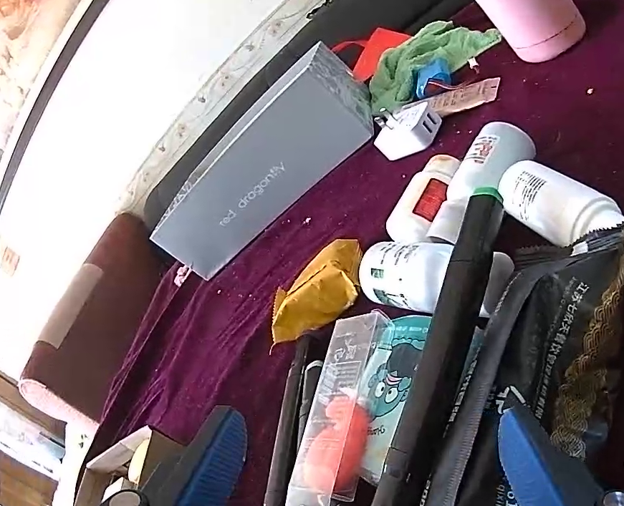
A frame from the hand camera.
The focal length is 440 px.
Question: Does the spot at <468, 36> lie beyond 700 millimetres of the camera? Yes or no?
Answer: No

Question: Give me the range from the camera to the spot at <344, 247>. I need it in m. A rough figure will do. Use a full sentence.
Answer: The distance between the lens and the spot at <344, 247> is 0.28 metres.

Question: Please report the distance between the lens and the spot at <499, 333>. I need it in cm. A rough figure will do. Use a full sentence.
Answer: Seen from the camera, the spot at <499, 333> lies at a depth of 13 centimetres.

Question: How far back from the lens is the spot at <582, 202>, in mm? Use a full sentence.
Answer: Relative to the camera, the spot at <582, 202> sits at a depth of 147 millimetres.

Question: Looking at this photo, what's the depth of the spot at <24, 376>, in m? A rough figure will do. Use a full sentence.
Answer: Looking through the camera, the spot at <24, 376> is about 1.23 metres away.

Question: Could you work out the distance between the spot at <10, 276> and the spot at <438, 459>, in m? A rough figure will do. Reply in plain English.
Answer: Straight-line distance, the spot at <10, 276> to the spot at <438, 459>: 2.89 metres.

